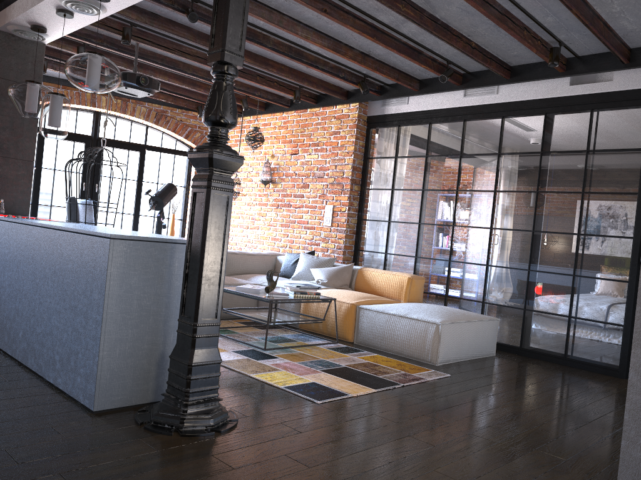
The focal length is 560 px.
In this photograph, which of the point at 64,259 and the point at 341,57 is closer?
the point at 64,259

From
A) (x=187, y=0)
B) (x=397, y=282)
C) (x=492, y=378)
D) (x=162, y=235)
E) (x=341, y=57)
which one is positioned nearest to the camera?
(x=162, y=235)

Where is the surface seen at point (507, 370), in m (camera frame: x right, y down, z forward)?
(1.52, 1.03, 4.50)

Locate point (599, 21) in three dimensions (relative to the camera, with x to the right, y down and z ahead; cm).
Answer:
(201, -160, 399)

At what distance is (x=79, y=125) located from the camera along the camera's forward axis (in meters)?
42.3

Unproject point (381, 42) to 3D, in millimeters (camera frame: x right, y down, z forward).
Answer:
(514, -1694, 4676)

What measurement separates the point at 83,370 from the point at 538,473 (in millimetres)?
2134

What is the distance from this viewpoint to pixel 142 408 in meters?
2.68

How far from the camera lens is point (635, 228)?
15.3ft

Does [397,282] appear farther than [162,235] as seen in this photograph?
Yes

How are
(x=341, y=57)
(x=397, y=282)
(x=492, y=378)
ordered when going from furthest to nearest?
(x=397, y=282)
(x=341, y=57)
(x=492, y=378)

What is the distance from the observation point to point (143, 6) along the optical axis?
186 inches

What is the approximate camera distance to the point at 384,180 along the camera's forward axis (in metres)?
6.56

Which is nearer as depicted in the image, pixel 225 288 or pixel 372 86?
pixel 225 288

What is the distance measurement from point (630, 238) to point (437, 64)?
2.33 metres

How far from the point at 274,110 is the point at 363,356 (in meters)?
4.32

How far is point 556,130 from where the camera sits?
518 cm

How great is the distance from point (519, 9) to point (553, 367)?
9.71 feet

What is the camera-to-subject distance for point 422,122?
6208 millimetres

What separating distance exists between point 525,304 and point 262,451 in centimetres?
368

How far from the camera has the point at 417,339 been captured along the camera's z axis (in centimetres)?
452

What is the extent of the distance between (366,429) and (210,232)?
48.5 inches

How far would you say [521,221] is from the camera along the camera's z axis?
5363 millimetres
